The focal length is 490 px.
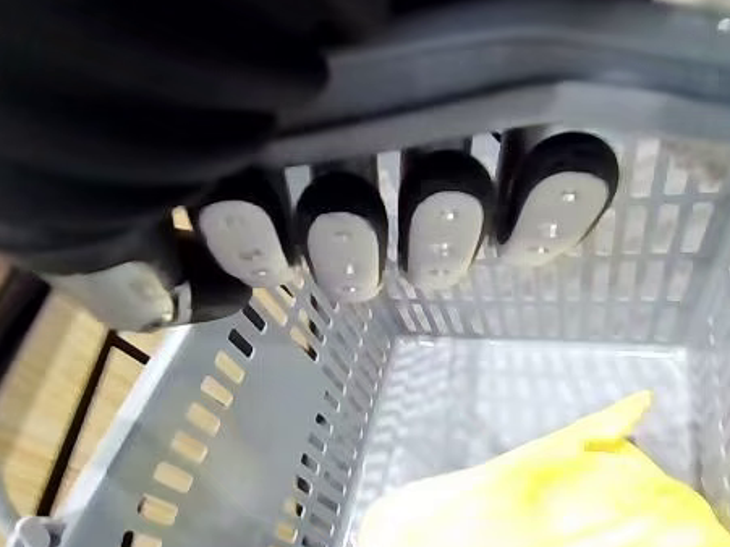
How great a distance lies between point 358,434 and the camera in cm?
33.3

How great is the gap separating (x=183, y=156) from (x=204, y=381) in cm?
17.0

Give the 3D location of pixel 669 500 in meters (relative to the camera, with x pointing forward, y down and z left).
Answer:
(0.228, 0.107, -0.142)

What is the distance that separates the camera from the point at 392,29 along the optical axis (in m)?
0.062

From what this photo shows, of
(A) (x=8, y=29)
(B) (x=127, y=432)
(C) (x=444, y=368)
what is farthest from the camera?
(C) (x=444, y=368)

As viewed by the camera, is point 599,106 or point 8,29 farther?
point 599,106

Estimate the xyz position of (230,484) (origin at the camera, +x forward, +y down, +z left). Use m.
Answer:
(0.216, 0.097, 0.062)

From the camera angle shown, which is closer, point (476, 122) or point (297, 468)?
point (476, 122)

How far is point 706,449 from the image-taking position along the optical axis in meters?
0.263

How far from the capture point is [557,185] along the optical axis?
80 mm

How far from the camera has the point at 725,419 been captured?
0.240m

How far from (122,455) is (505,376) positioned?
0.259 m

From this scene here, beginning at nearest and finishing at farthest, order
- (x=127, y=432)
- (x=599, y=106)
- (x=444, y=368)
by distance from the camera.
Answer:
(x=599, y=106)
(x=127, y=432)
(x=444, y=368)

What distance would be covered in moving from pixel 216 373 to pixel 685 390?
27.8 cm

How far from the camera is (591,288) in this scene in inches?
12.15

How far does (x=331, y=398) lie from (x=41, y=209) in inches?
9.88

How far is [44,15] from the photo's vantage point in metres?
0.045

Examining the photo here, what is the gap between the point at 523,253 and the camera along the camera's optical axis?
0.314ft

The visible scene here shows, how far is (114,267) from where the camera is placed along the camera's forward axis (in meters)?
0.077

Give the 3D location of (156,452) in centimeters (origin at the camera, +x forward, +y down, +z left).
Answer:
(18.8, 7.2, 8.4)

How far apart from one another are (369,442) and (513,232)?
0.926 feet

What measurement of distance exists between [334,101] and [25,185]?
40 millimetres
